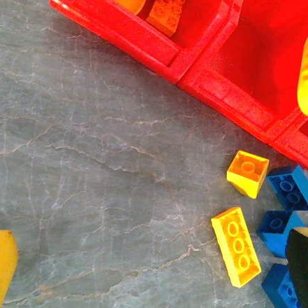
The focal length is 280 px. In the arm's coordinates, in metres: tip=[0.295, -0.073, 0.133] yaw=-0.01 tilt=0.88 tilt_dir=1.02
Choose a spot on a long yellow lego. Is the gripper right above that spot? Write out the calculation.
Long yellow lego: at (237, 246)
Where the gripper would land: (60, 231)
Error right in the image ≈ 0.163 m
Error up in the image ≈ -0.018 m
Image right, in the arm's axes = (cos(yaw), sin(yaw)) = (cos(-0.01), sin(-0.01)) = (1.000, -0.010)
Image up, in the arm's axes = (-sin(yaw), cos(yaw)) = (0.010, 1.000)
Move = error right × image right + error up × image up = 0.163 × (1.000, -0.010) + (-0.018) × (0.010, 1.000) = (0.163, -0.020) m
New position = tip + move = (0.295, -0.073) + (0.163, -0.020) = (0.458, -0.093) m
Distance to move = √(0.163² + (-0.020)²) = 0.164 m
Lined up (within 0.02 m)? 0.164 ≥ 0.02, so no
